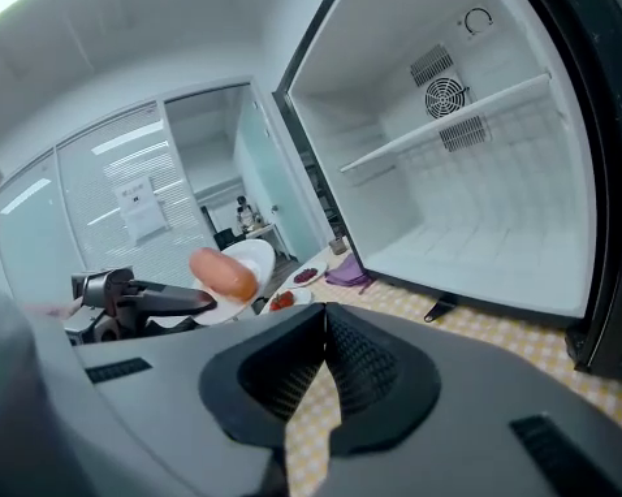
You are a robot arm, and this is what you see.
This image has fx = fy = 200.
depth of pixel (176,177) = 129.4 centimeters.
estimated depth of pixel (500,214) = 26.0 centimeters.
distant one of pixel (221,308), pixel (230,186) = Pixel (230,186).
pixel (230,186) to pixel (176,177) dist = 245.2 centimeters.
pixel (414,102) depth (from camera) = 28.0 centimeters.
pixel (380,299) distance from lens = 34.9 centimeters.
